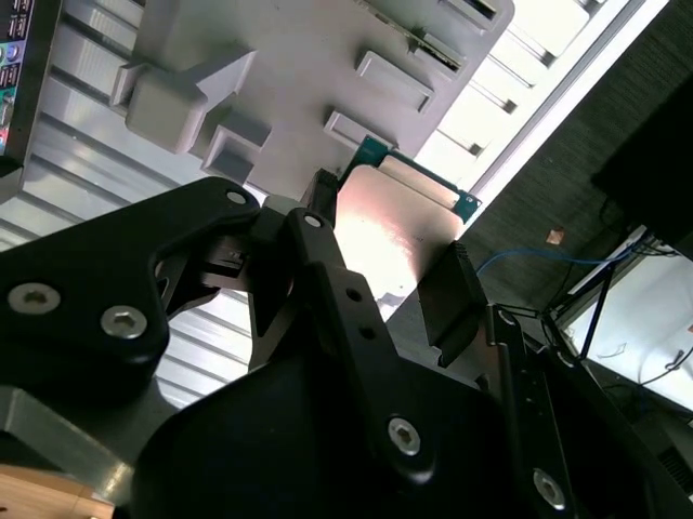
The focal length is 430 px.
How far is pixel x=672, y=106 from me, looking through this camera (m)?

1.093 m.

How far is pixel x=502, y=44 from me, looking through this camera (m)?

0.300 m.

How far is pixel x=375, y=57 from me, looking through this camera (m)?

0.290 m.

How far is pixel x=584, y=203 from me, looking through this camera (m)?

1.275 m.

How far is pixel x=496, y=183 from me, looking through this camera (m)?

0.356 m.

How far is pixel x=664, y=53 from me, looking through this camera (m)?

1.049 m.

